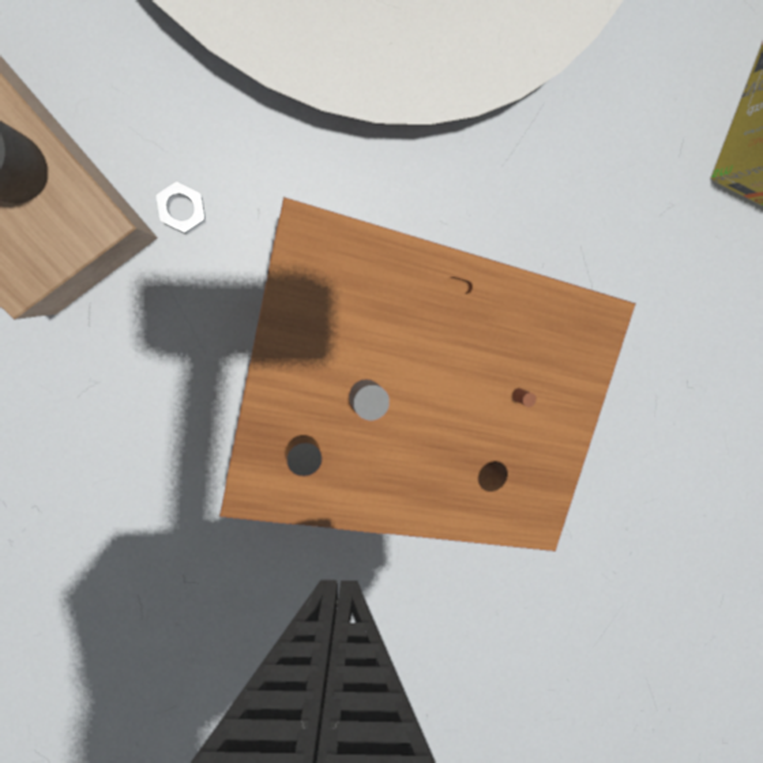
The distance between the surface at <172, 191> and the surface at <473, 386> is 0.116 m.
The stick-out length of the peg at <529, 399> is 0.008 m.
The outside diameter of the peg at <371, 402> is 0.011 m.
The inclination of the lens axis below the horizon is 72 degrees.
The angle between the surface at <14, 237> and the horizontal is 0 degrees.
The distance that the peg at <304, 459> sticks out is 0.008 m.
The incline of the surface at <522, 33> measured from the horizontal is 11 degrees.
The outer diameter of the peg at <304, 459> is 0.011 m.
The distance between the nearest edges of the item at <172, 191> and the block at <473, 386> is 0.023 m.
